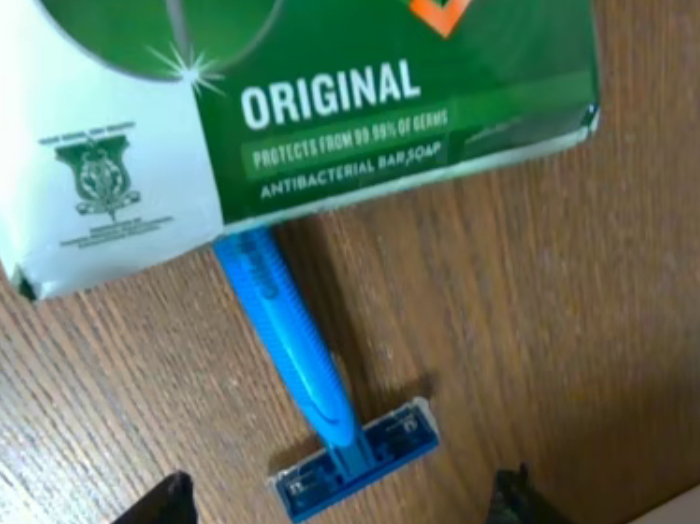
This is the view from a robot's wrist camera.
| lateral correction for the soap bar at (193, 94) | Left |
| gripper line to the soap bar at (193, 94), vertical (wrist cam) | Up: 6 centimeters |
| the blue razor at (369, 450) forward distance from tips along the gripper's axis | 4 centimeters |
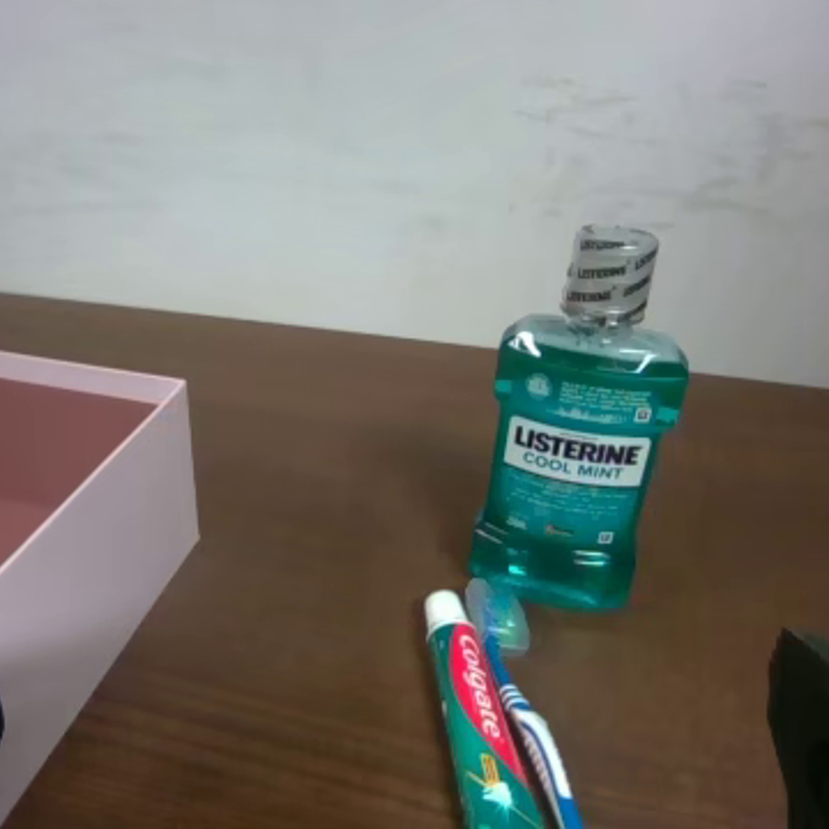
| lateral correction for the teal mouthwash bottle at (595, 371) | Right |
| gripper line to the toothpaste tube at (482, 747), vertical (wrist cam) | Down: 15 centimeters |
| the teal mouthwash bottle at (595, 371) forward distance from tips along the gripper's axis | 21 centimeters |
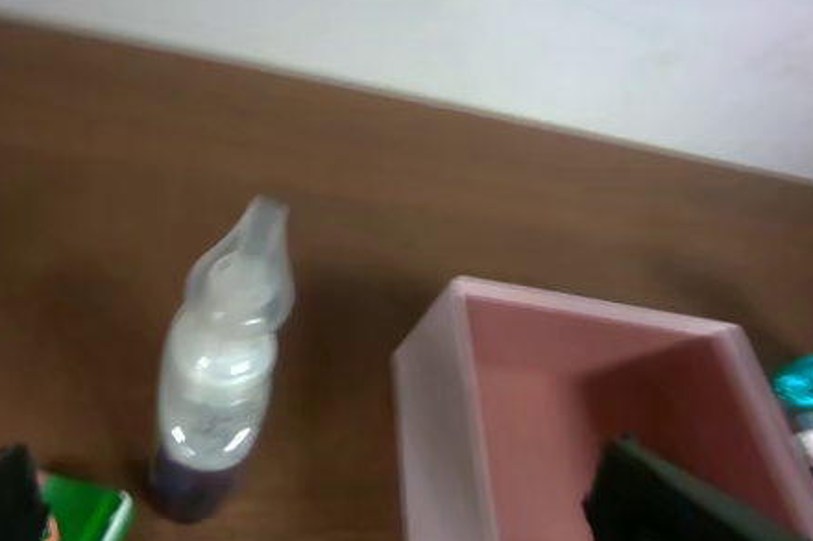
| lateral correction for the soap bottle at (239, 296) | Left |
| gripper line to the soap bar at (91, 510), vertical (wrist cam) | Down: 15 centimeters |
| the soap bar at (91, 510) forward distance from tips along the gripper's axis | 12 centimeters |
